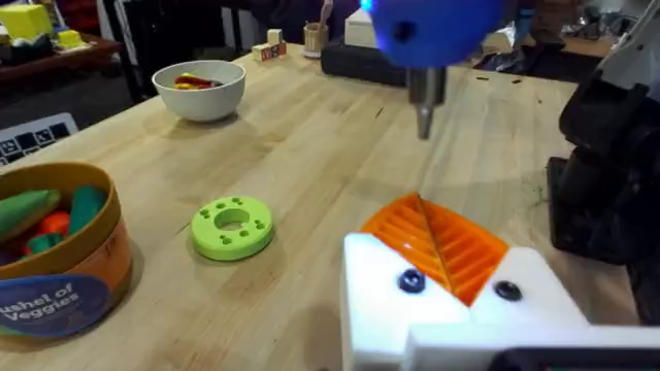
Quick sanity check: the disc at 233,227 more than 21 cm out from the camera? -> Yes
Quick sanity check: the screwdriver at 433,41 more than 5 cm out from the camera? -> Yes
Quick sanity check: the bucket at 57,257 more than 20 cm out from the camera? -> Yes
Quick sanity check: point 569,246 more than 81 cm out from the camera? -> No
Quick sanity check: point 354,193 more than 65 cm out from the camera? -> No
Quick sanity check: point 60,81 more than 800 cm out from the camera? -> No
